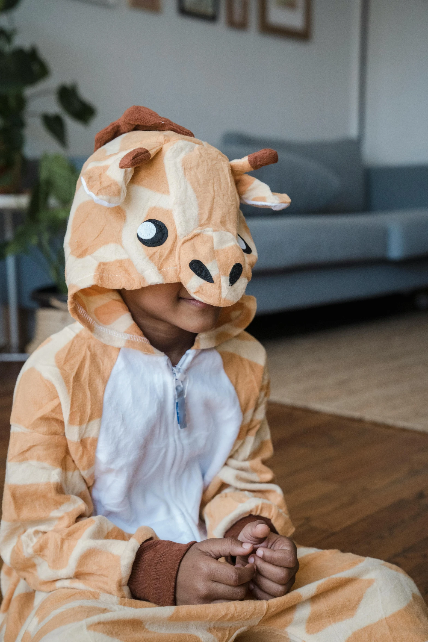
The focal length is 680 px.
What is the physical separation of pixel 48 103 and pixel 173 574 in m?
2.28

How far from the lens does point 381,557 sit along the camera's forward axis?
99 cm

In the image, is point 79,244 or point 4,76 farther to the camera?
point 4,76

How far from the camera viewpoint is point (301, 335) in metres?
2.64

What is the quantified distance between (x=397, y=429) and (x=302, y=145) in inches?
77.6

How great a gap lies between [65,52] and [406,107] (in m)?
2.22

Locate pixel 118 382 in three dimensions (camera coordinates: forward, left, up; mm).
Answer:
(667, 94, -60)

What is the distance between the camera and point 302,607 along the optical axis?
2.02ft

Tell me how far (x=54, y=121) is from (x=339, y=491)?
163 cm

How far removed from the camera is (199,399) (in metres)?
0.71

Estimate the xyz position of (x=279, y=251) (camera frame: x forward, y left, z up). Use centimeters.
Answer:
(227, -22, 23)

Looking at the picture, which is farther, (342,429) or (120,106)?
(120,106)

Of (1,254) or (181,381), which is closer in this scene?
(181,381)

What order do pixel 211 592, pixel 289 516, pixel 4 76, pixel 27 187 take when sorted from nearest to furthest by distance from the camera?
1. pixel 211 592
2. pixel 289 516
3. pixel 4 76
4. pixel 27 187

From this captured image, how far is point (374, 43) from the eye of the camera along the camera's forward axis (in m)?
3.99

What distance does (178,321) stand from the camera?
640 mm

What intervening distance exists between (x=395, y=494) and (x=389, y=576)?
0.62 m

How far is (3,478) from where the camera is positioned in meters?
1.30

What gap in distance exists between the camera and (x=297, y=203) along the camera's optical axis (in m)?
2.82

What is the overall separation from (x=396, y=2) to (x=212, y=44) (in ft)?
4.71

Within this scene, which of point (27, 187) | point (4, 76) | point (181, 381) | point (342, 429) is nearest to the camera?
point (181, 381)

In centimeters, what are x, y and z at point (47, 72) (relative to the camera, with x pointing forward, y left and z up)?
(226, 55, 83)

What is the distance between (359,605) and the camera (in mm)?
620
